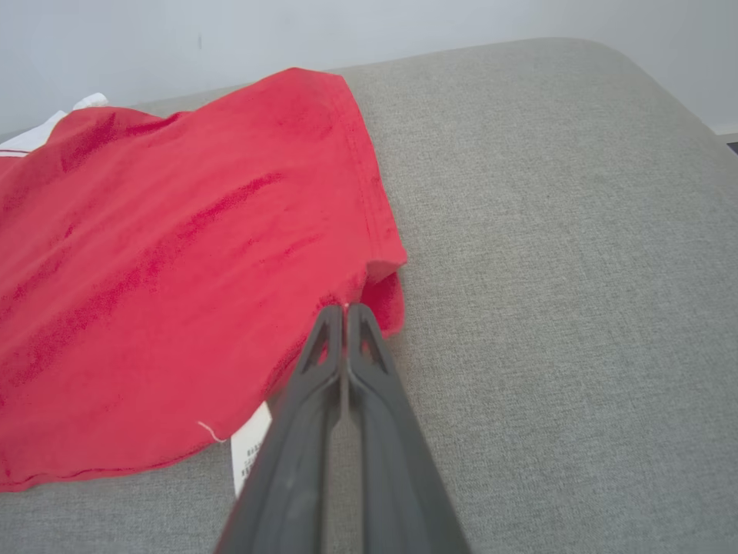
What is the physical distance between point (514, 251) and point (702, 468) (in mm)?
139

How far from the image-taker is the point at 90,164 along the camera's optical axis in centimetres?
31.6

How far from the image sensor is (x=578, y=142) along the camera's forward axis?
0.960 feet

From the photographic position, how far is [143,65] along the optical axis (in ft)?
1.721

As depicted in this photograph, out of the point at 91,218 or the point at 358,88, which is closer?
the point at 91,218

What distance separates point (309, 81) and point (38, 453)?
32.0 cm

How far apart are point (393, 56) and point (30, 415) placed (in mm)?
573

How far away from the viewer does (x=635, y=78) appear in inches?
14.49

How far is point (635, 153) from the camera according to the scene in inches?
11.20

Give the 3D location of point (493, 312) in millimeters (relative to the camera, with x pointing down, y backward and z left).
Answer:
(19, -210, -69)

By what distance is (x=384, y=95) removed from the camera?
1.149 feet

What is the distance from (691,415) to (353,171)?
240 millimetres

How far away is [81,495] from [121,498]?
0.91 inches

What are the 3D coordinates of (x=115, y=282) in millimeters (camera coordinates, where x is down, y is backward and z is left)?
(3, -231, 160)

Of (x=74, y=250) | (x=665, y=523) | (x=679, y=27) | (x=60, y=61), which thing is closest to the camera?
(x=665, y=523)

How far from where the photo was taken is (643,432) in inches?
6.79

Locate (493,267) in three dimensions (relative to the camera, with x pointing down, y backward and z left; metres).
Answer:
(-0.006, -0.226, -0.074)

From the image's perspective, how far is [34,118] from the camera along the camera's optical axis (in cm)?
55.2

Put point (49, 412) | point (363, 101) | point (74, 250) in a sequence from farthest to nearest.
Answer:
point (363, 101), point (74, 250), point (49, 412)

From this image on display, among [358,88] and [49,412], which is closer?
[49,412]

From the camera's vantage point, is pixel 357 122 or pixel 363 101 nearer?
pixel 357 122

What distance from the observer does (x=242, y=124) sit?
32.3 centimetres
